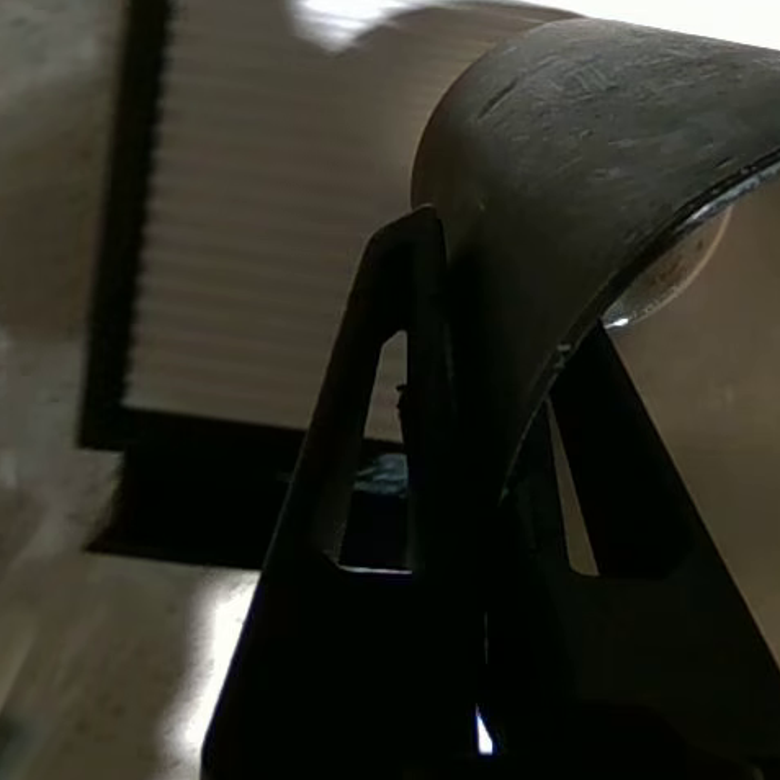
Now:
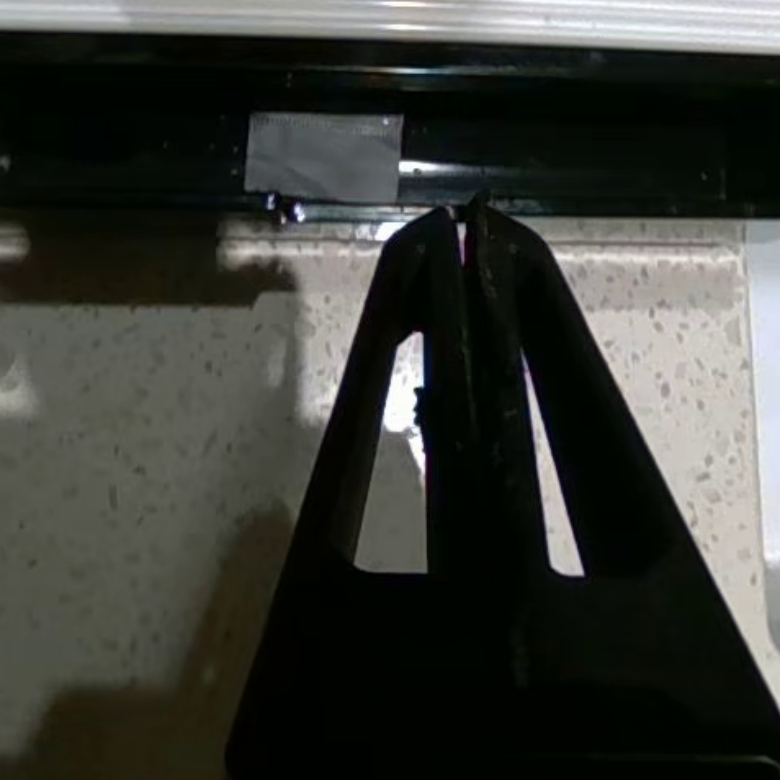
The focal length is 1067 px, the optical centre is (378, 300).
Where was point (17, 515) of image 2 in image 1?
[166, 723]
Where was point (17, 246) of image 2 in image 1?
hidden
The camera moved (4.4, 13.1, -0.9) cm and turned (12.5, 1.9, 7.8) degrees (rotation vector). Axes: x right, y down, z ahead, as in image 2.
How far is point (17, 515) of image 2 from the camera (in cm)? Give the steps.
Match in image 1: (166, 723)
Lens distortion: small
Without the rotation = (166, 723) rotated by (-12.5, -1.9, -7.8) degrees = (184, 1059)
Disparity in y = 1059 - 515 = 544 px
Pixels from centre = 1059 - 300 = 759 px
Depth = (focal length * move down - pixels from centre * move ahead) / disparity = (1067 * 13.1 - 759 * (-0.9)) / 544 = (13977.7 - (-683.1)) / 544 = 14660.8 / 544 = 26.9 cm
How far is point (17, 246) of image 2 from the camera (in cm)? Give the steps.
Match in image 1: hidden, so can't triangulate
Depth: about 27.6 cm
